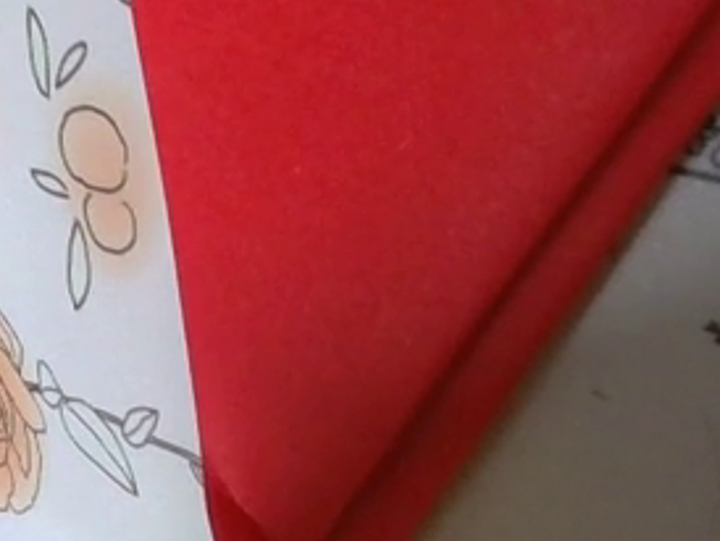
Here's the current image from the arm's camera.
I'd like to know the distance between point (497,284) and point (177,361).
[A] 13.6 centimetres
[B] 1.7 centimetres
[C] 6.8 centimetres
[D] 3.4 centimetres
[D]
Depth reading at point (516,371)?
[A] 1.5 centimetres
[B] 6.8 centimetres
[C] 4.1 centimetres
[D] 2.5 centimetres
[B]
depth from camera for point (77,408)
[A] 10.0 centimetres
[B] 2.7 centimetres
[C] 19.5 centimetres
[D] 5.2 centimetres
[A]
Let me know the depth of point (516,208).
[A] 1.3 centimetres
[B] 0.6 centimetres
[C] 6.4 centimetres
[D] 2.9 centimetres
[C]
Assess if point (497,284) is at a larger distance from the camera than point (177,361).
[A] No
[B] Yes
[A]
Point (227,468) is how far from the camera?
[A] 14.3 centimetres
[B] 8.5 centimetres
[C] 5.1 centimetres
[B]
